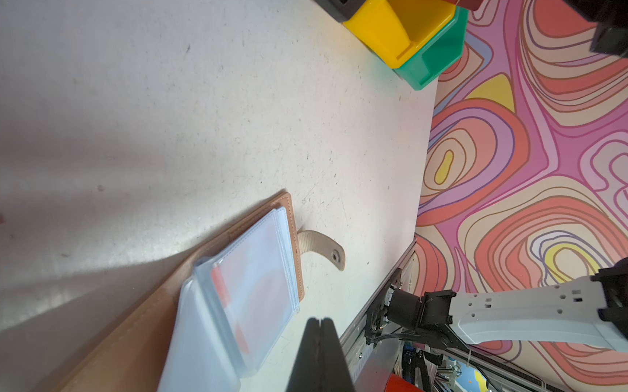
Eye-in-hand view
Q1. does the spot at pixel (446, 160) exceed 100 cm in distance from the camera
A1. No.

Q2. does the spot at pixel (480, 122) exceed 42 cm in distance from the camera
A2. Yes.

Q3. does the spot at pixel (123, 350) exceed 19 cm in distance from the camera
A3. No.

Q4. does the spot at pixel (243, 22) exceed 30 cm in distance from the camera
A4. No.

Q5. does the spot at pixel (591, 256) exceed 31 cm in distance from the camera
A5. Yes.

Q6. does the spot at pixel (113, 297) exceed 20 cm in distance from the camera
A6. No.

